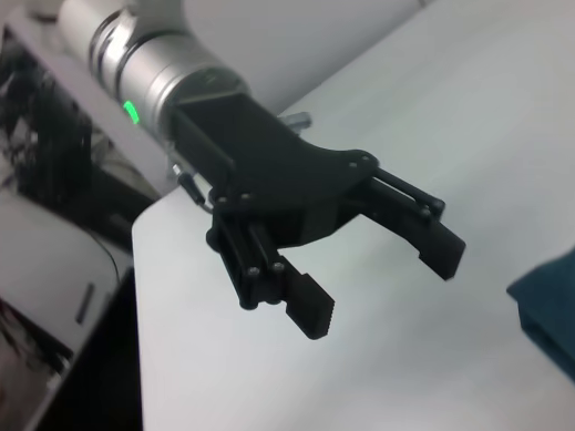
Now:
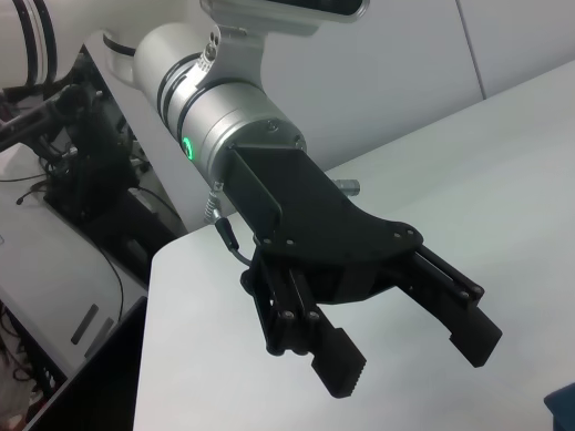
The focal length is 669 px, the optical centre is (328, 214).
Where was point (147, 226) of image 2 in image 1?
[127, 198]
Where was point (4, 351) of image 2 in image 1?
[14, 344]
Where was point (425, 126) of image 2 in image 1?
[373, 50]
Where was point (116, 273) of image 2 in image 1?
[106, 249]
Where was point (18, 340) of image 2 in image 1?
[24, 331]
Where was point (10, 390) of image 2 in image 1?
[26, 378]
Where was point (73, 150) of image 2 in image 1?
[34, 137]
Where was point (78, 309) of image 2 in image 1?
[76, 291]
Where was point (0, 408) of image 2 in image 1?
[20, 395]
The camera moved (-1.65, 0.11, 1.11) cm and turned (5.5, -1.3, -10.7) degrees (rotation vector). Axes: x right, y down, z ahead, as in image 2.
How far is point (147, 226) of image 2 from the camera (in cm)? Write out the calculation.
Match in image 1: (127, 198)
Lens distortion: small
With the camera's turn undone = (127, 198) rotated by (-5.5, 1.3, 10.7) degrees = (144, 226)
Shift in x = 144 - 147 = -3 px, too small to triangulate
Depth: about 193.4 cm
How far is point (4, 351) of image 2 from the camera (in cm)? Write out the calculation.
Match in image 1: (14, 344)
Lens distortion: small
With the camera's turn undone = (14, 344) rotated by (-5.5, 1.3, 10.7) degrees = (2, 350)
Shift in x = 2 - 4 = -2 px, too small to triangulate
Depth: about 246.1 cm
